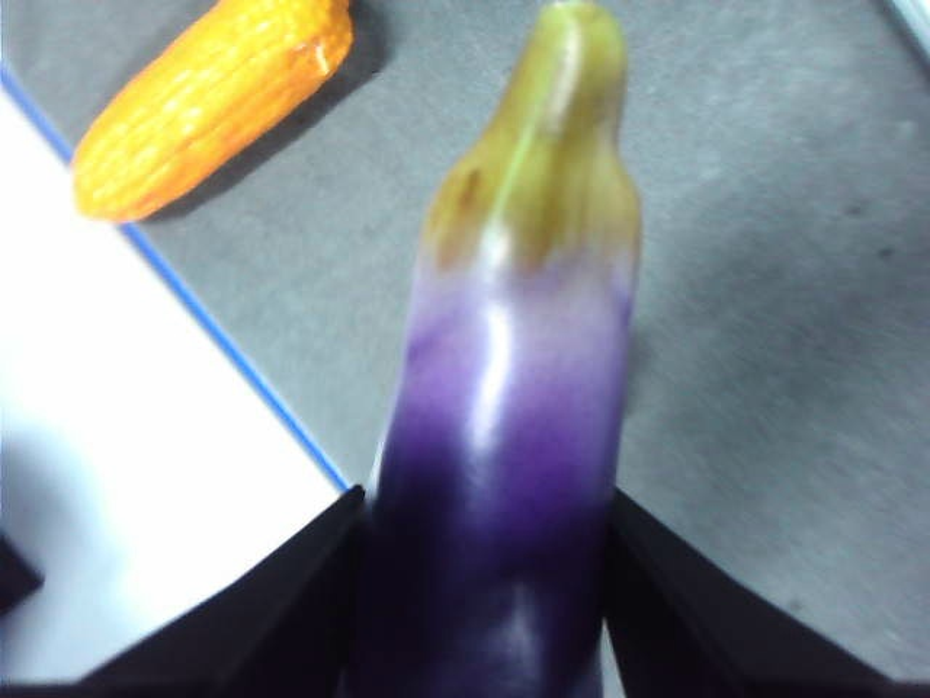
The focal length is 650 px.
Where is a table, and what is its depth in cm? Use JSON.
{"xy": [770, 291], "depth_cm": 29.6}
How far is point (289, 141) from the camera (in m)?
0.289
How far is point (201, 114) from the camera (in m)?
0.252
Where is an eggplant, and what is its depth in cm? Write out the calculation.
Location: (509, 438)
Edge pixels: (406, 342), (626, 365)
Size in the image = sqrt((626 - 406)**2 + (365 - 342)**2) = 221 px
Real size ~ 3.3 cm
Depth = focal length * real size / size in the image = 650 * 3.3 / 221 = 9.7 cm
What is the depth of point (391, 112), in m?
0.289
